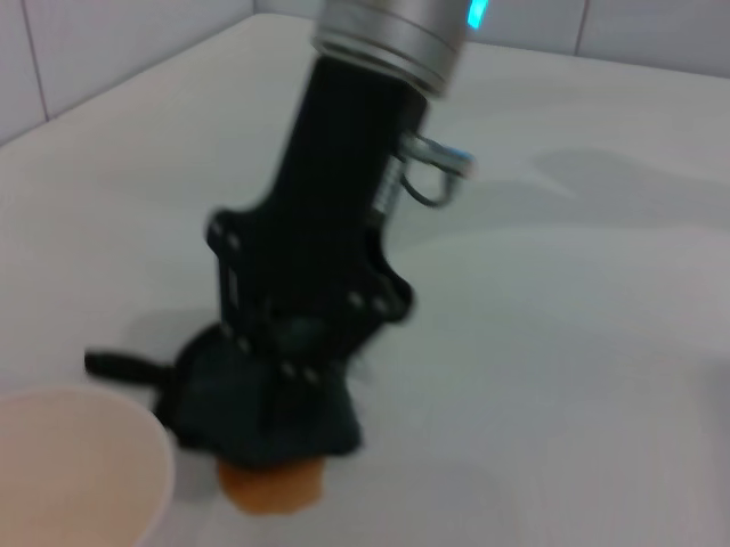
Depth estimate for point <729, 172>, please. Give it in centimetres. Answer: Approximately 56.3 centimetres.
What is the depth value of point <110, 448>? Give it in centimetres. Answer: I'd say 21.6 centimetres.
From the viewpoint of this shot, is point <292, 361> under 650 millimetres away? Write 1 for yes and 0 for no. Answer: 1
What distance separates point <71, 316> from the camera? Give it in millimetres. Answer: Somewhere near 370 millimetres.
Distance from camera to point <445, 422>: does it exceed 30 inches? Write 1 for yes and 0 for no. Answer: 0
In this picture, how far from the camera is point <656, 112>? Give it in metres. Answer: The depth is 0.665 metres.
